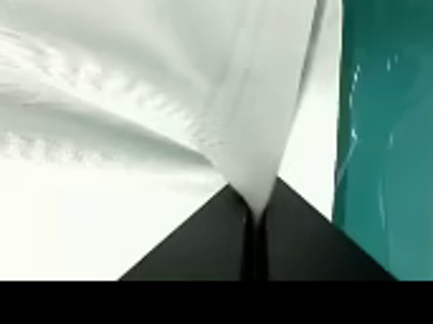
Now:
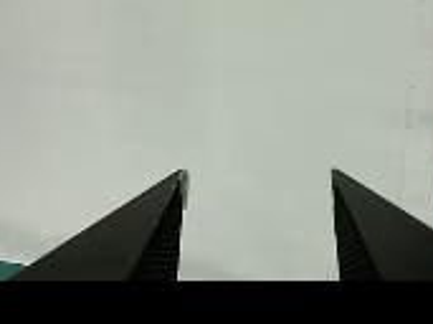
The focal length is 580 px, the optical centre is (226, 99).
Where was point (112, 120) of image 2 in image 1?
out of view
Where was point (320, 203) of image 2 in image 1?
out of view
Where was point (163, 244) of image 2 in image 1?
on the gripper
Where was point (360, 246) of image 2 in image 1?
on the gripper
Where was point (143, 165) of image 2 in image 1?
out of view
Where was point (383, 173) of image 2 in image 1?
out of view
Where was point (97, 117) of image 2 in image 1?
out of view
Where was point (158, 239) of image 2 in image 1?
on the gripper
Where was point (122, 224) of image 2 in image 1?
on the gripper
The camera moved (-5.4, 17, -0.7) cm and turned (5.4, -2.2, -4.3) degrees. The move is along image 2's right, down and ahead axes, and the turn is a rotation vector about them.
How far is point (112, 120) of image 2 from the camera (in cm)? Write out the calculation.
Same point in image 1: out of view, so can't triangulate
Depth by eye: about 35.2 cm
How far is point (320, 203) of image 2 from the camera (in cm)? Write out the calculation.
Same point in image 1: out of view, so can't triangulate
Depth by eye: about 33.3 cm
